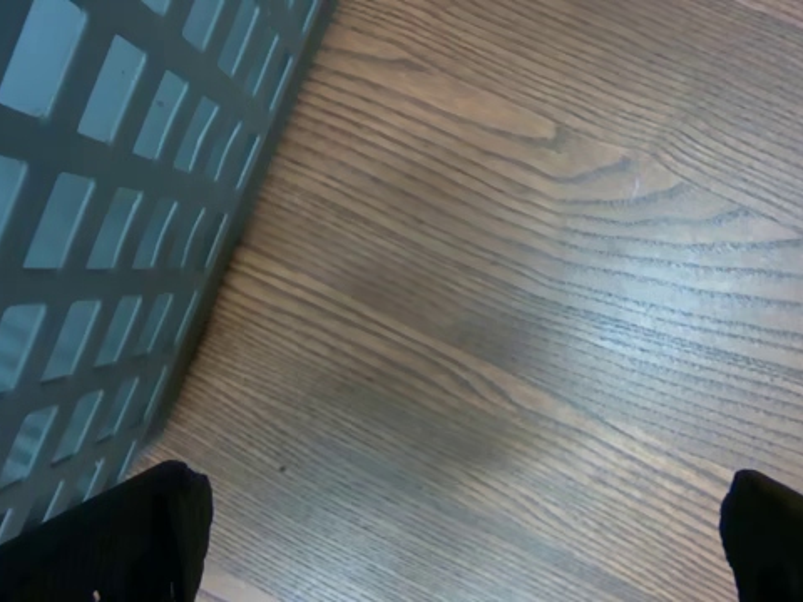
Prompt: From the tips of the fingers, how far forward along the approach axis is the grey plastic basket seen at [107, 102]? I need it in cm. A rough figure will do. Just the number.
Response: 7

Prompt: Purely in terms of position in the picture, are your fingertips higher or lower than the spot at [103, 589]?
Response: higher

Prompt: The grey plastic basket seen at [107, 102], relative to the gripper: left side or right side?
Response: left

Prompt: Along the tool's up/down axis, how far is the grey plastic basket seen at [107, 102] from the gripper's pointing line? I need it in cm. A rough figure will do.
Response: 6 up

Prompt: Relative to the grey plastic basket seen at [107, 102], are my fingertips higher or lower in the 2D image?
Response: lower

